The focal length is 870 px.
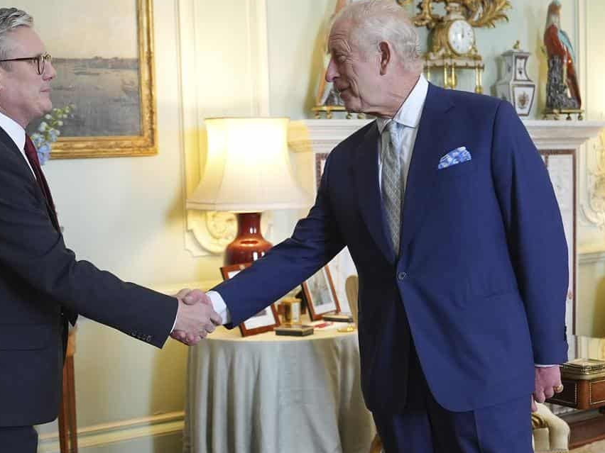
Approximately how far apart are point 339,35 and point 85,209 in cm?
223

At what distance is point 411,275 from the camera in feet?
7.45

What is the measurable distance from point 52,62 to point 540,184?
8.56 ft

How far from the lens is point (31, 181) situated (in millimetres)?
2214

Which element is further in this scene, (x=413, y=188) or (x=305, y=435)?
(x=305, y=435)

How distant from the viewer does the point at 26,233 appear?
7.17ft

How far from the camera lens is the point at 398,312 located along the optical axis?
2321 millimetres

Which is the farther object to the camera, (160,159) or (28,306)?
(160,159)

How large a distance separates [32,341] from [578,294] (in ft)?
14.7

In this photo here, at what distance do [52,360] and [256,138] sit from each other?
83.1 inches

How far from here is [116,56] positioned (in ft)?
14.1

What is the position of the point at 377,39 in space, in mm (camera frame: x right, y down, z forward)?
(201, -504, 2366)

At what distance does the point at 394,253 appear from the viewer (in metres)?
2.32

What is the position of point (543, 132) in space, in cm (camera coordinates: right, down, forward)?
(146, -57, 539)

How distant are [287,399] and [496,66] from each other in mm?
2790

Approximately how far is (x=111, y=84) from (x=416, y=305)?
8.33 feet

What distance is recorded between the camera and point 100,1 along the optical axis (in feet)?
13.9

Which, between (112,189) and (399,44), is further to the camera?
(112,189)

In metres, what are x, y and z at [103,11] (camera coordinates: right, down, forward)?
(-0.98, -1.06, 4.25)

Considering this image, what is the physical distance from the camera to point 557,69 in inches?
220

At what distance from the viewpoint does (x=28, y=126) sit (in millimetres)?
4086
